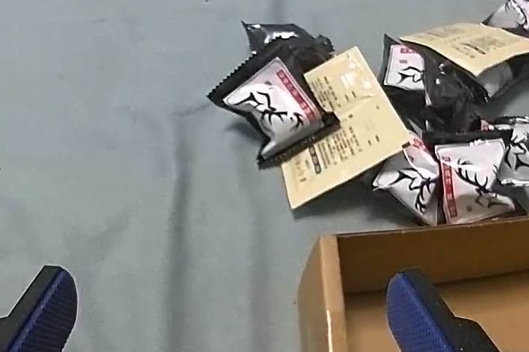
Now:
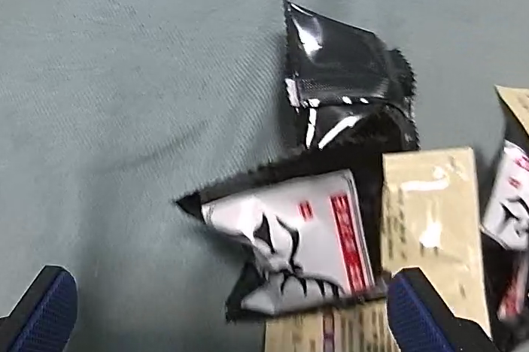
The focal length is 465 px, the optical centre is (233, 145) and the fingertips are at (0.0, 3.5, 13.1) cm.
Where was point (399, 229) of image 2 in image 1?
[330, 94]
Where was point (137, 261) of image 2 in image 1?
[205, 147]
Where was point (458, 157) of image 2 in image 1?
[351, 54]
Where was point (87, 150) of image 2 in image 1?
[169, 108]
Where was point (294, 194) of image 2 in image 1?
[260, 79]
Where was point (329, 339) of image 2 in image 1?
[314, 155]
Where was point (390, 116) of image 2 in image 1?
[312, 52]
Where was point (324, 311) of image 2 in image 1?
[307, 145]
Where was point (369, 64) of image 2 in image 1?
[291, 33]
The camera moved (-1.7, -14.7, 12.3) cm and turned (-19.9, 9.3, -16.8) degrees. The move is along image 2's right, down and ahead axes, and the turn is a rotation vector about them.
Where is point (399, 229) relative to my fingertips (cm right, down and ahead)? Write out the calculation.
Same point in image 1: (330, 94)
Lens distortion: large, but it has little effect on this depth
Without the rotation = (330, 94) rotated by (19.9, -9.3, 16.8) degrees = (295, -55)
Shift in y = -55 - 229 = -284 px
Pixels from centre = -55 - 145 = -200 px
Depth = (focal length · move down - pixels from centre · move ahead) / shift = (465 · (-14.7) - (-200) · 12.3) / (-284) = (-6835.5 - (-2460)) / (-284) = -4375.5 / (-284) = 15.4 cm
Right of the camera ≈ 5.8 cm
Down from the camera ≈ 2.9 cm
From the fingertips = (right, down, depth) - fingertips = (5.8, 2.9, 15.4) - (0.0, 3.5, 13.1) = (5.8, -0.6, 2.3) cm
Between the fingers? no
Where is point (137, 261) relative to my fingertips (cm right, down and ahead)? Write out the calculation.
Same point in image 1: (205, 147)
Lens distortion: small
Without the rotation = (205, 147) rotated by (19.9, -9.3, 16.8) degrees = (150, -42)
Shift in y = -42 - 261 = -303 px
Pixels from centre = -42 - 145 = -187 px
Depth = (focal length · move down - pixels from centre · move ahead) / shift = (465 · (-14.7) - (-187) · 12.3) / (-303) = (-6835.5 - (-2300.1)) / (-303) = -4535.4 / (-303) = 15.0 cm
Right of the camera ≈ -3.2 cm
Down from the camera ≈ 3.9 cm
From the fingertips = (right, down, depth) - fingertips = (-3.2, 3.9, 15.0) - (0.0, 3.5, 13.1) = (-3.2, 0.4, 1.9) cm
Between the fingers? no
